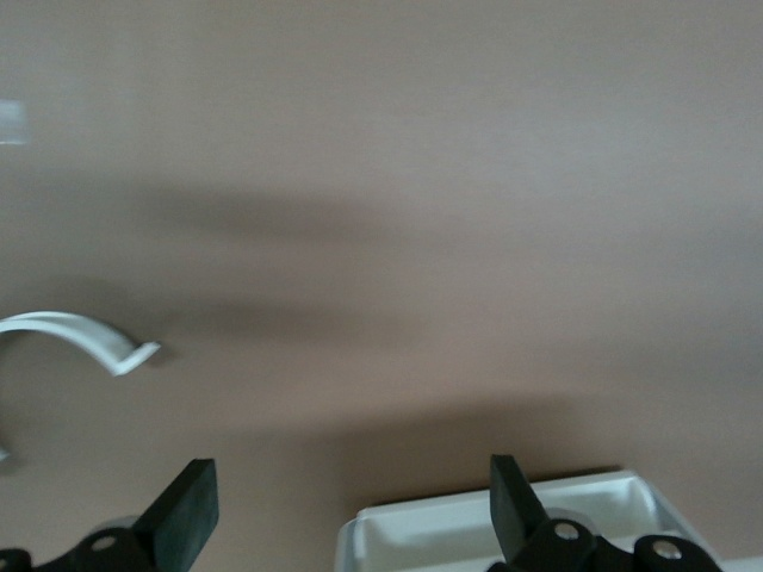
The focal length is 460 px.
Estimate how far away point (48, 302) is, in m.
0.365
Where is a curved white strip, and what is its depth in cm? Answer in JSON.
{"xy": [84, 333], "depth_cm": 36.0}
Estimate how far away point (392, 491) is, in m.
0.421
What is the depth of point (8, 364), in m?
0.377
